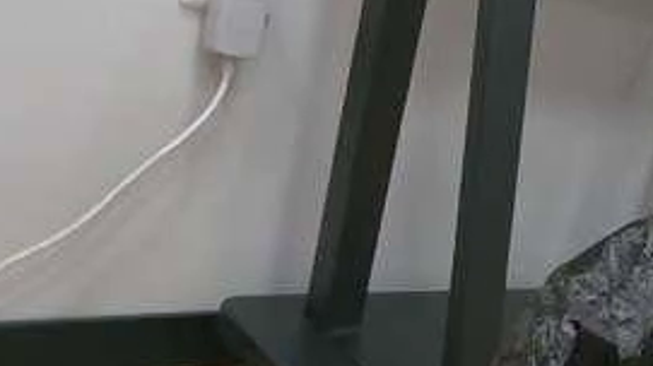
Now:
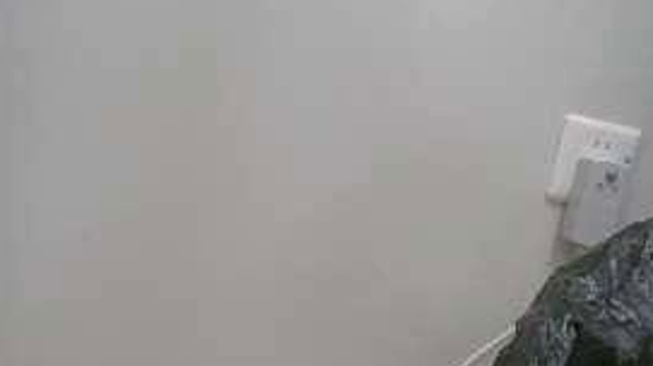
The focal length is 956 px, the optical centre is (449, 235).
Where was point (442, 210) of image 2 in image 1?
[52, 25]
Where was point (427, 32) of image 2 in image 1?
out of view
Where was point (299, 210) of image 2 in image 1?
out of view
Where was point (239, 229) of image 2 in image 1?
out of view
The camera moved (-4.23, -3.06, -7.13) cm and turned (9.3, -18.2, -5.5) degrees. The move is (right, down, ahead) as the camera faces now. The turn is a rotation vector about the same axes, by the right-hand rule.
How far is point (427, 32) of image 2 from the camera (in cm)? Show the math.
Match in image 1: out of view, so can't triangulate
Depth by eye ~ 85.6 cm
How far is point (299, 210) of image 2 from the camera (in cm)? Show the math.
Match in image 1: out of view, so can't triangulate
Depth by eye ~ 86.1 cm
